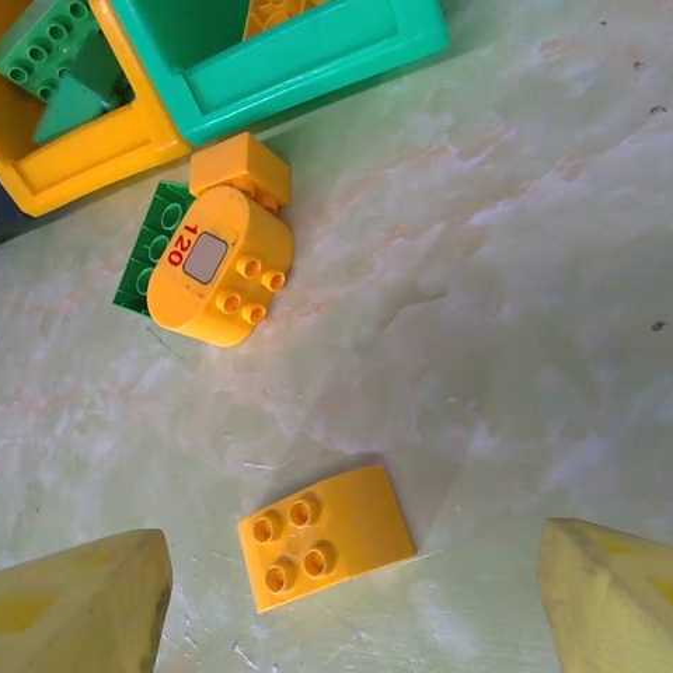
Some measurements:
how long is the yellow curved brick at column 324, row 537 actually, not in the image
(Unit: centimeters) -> Approx. 5.9 centimeters.
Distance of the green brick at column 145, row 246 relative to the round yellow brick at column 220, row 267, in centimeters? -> Approx. 6.9 centimeters.
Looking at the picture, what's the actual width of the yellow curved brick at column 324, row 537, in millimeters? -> Approx. 31 millimeters.
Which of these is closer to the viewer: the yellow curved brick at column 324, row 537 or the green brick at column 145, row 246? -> The yellow curved brick.
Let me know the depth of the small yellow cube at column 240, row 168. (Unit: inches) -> Approx. 8.7 inches.
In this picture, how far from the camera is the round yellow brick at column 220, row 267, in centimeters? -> Approx. 21.2 centimeters.
